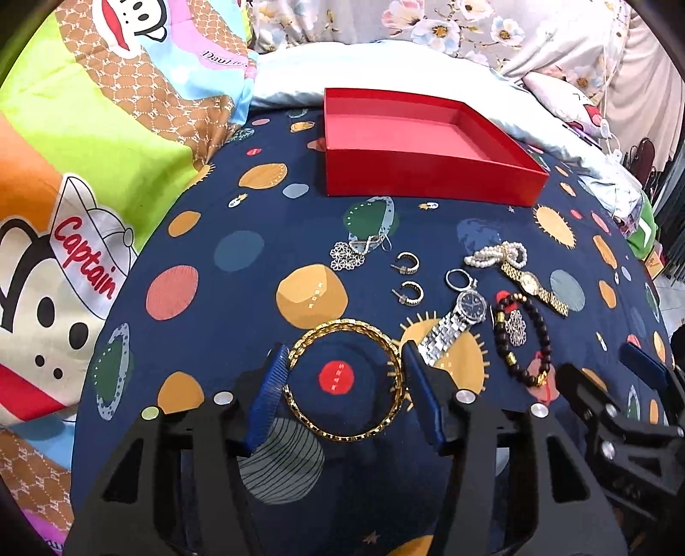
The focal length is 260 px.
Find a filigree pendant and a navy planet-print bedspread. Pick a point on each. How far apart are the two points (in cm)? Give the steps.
Filigree pendant: pixel (346, 254), depth ≈ 18.9 cm
Navy planet-print bedspread: pixel (240, 324), depth ≈ 15.4 cm
Gap in the image plane ≈ 8.1 cm
Depth gap = 18.9 − 15.4 = 3.5 cm
Distance = √(gap in the image plane² + depth gap²) = √(8.1² + 3.5²) = 8.8 cm
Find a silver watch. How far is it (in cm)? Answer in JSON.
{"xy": [469, 306], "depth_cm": 16.2}
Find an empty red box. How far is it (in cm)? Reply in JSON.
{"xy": [428, 175], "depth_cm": 21.3}
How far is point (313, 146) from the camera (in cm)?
29.3
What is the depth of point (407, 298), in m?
0.168
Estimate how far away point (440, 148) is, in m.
0.308
